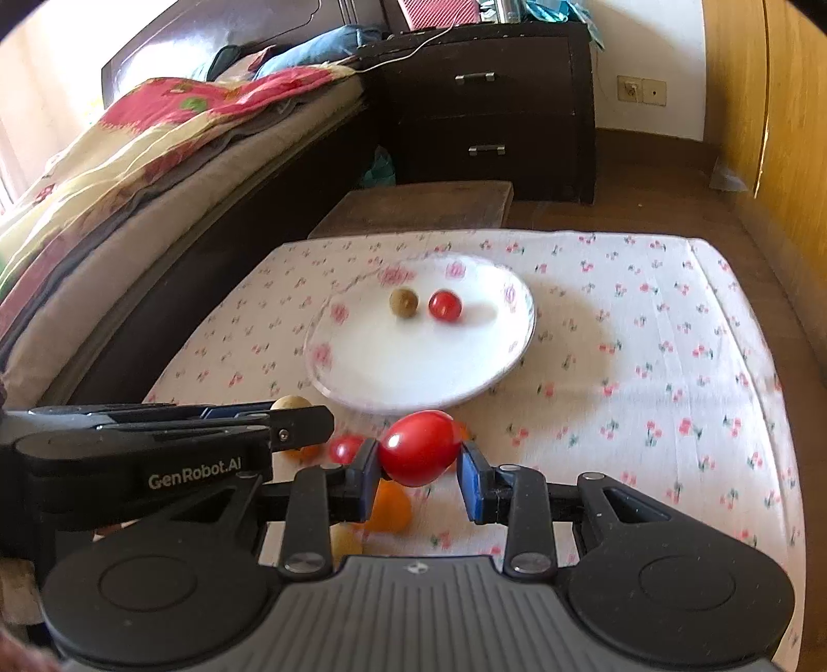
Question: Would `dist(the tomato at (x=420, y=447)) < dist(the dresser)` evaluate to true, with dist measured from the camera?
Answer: yes

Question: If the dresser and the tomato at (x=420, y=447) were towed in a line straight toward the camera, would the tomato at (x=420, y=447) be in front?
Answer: yes

